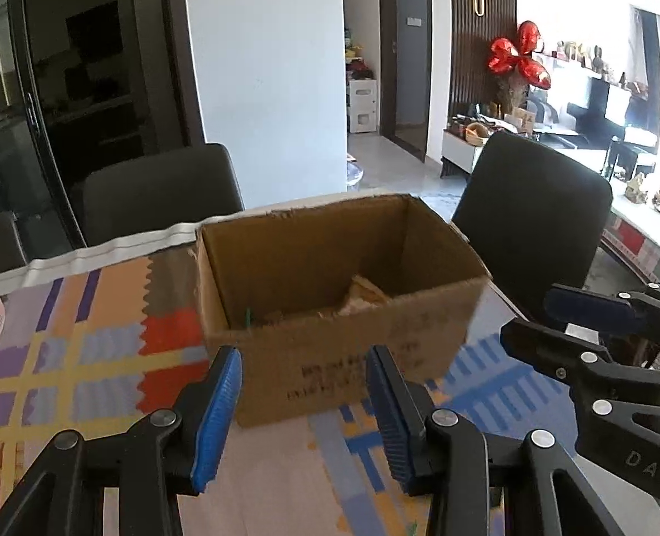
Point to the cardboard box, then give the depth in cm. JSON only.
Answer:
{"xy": [335, 334], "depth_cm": 24.1}

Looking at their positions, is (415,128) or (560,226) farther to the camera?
(415,128)

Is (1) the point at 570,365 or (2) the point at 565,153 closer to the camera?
(1) the point at 570,365

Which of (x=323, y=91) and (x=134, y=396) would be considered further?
(x=323, y=91)

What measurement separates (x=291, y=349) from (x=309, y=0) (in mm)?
1328

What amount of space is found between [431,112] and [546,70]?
41.17 inches

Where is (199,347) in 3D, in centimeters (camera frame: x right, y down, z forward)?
(-15.9, 9.8, 39.0)

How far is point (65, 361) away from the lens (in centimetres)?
35.2

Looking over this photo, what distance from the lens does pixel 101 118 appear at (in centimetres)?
244.6

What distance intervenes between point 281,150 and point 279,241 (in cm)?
112.7

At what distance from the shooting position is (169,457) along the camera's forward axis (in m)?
0.064

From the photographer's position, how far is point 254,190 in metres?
1.430

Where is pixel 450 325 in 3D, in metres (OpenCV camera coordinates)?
(0.106, 0.050, 0.283)

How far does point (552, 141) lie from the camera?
2.429m

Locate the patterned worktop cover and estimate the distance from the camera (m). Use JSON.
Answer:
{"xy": [86, 361], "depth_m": 0.357}

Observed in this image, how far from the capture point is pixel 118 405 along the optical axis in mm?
313

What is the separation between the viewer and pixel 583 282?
0.593 m

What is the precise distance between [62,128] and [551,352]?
3.705 meters

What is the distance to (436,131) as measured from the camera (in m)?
2.503
